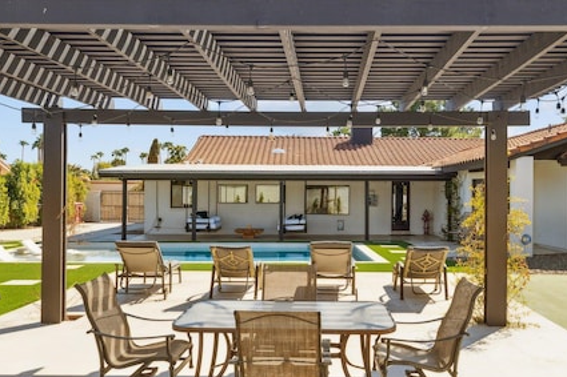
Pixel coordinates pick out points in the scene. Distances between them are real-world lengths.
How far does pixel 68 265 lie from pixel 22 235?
35.6 feet

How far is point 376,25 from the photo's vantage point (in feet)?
11.2

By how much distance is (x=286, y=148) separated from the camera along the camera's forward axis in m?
25.9

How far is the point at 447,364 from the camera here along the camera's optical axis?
4.39 metres

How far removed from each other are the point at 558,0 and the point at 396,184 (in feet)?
65.3

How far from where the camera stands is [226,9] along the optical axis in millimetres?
3455

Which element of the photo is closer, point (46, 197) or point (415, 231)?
point (46, 197)

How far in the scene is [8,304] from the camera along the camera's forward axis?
911 centimetres

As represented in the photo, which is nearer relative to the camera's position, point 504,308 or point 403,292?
point 504,308

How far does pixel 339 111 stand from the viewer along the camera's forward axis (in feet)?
27.1

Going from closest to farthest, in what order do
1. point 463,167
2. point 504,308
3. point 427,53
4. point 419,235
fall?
point 427,53 < point 504,308 < point 463,167 < point 419,235

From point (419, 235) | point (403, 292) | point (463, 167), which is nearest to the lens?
point (403, 292)

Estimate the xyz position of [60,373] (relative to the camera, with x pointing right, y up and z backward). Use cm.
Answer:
(-230, -193, -567)

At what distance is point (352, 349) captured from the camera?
6504 mm

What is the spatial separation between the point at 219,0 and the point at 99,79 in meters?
3.94

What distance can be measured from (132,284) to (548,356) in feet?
26.5

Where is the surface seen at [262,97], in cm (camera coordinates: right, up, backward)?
(-33, 147, -860)

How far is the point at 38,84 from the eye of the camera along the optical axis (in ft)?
23.0

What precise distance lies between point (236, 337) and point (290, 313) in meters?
0.45

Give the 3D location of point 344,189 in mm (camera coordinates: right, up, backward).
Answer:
(2607, -56, -22190)

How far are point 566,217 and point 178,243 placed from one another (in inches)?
511

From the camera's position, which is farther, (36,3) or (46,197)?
(46,197)

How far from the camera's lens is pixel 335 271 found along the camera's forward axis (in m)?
9.82
